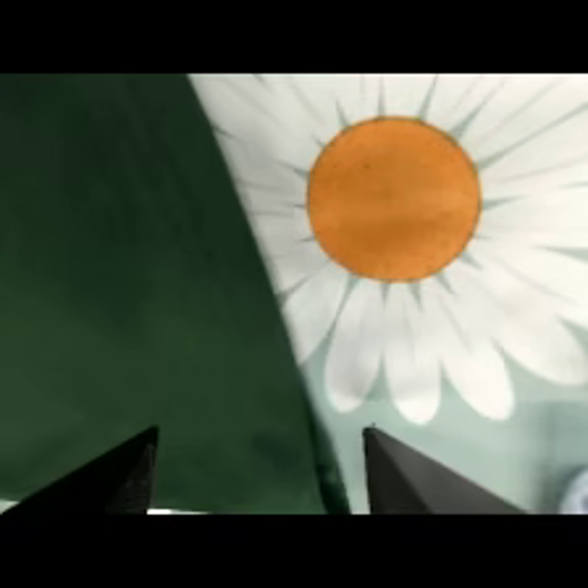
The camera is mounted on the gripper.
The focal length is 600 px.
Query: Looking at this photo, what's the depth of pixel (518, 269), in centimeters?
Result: 13.7 centimeters
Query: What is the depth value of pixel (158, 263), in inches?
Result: 6.6 inches
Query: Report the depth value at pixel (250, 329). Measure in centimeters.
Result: 17.1 centimeters
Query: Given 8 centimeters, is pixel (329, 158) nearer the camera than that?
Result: no
